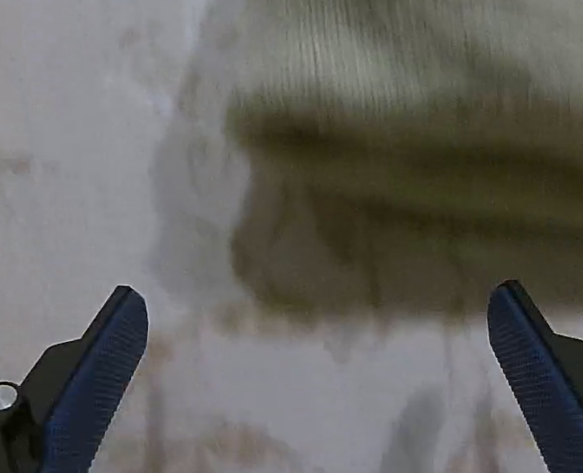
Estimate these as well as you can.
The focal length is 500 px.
Between the surface at 121,390 and the surface at 57,53, the one lying at greater depth is the surface at 57,53.
The surface at 6,57 lies at roughly 160 mm from the camera.
Seen from the camera, the surface at 431,332 lies at a depth of 126 mm.
The surface at 476,79 has a depth from the camera of 97 mm.
The distance from the surface at 57,53 to the surface at 531,391 is 181 mm.
